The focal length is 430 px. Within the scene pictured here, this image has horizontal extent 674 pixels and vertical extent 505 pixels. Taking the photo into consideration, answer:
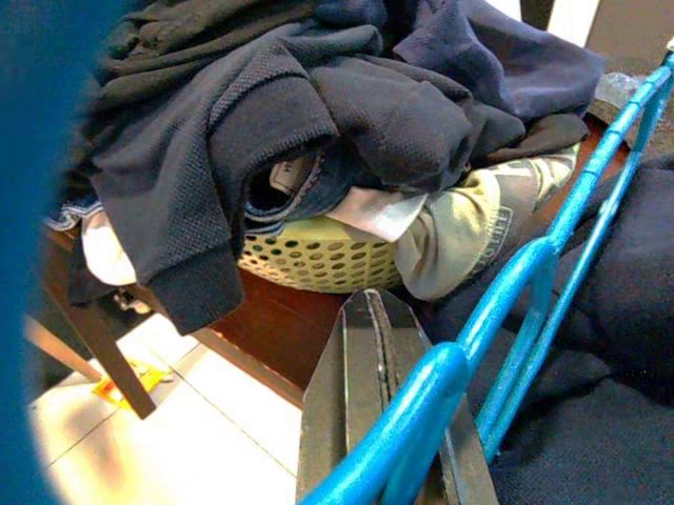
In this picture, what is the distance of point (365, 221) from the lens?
0.569 ft

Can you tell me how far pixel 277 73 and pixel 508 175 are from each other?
128 mm

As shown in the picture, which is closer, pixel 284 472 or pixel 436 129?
pixel 436 129

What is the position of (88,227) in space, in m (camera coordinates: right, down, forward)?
(-0.135, -0.010, 0.231)

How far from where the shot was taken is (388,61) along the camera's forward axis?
0.185m

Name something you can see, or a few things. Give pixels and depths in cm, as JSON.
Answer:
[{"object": "yellow perforated basket", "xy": [317, 259], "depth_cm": 22.9}]

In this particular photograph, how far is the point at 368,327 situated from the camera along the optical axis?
0.269 feet

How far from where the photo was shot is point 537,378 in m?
0.173

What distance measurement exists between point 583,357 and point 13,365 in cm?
18.7

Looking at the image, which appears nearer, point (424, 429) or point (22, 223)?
point (424, 429)

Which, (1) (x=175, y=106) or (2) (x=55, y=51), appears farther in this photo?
(1) (x=175, y=106)

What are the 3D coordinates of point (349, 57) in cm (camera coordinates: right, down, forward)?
(0.5, -7.3, 16.3)

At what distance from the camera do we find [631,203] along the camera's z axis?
0.655ft

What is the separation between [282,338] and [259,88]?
0.582 ft

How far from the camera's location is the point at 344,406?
0.226ft

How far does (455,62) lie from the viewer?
206 mm

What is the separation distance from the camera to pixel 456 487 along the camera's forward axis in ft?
0.199

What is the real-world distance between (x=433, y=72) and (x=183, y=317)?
0.147 metres
